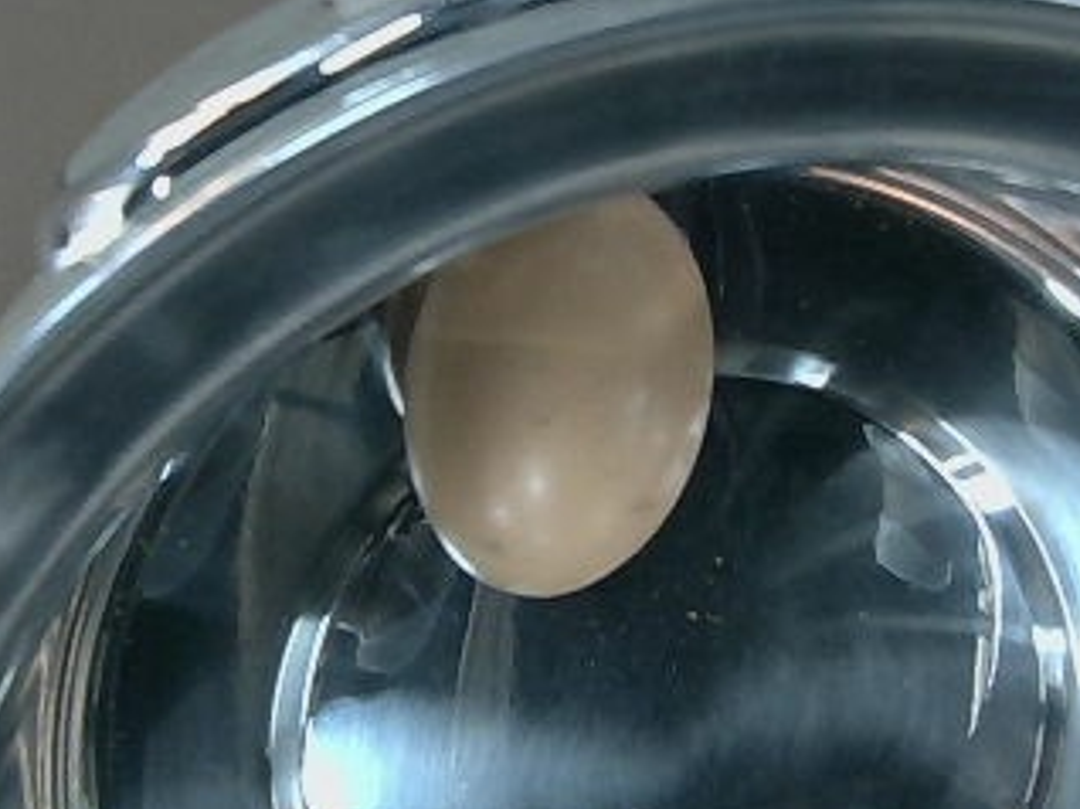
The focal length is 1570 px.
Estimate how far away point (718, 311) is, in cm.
25.2
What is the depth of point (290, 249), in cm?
15.6
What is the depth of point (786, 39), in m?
0.16
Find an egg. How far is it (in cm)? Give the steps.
Location: (558, 348)
Endpoints: (407, 463), (712, 349)
Size in pixels = sqrt((712 - 407)^2 + (463 - 349)^2) = 326 px
True size ≈ 4.7 cm
Distance from the camera = focal length * true size / size in pixels = 1570 * 4.7 / 326 = 22.6 cm
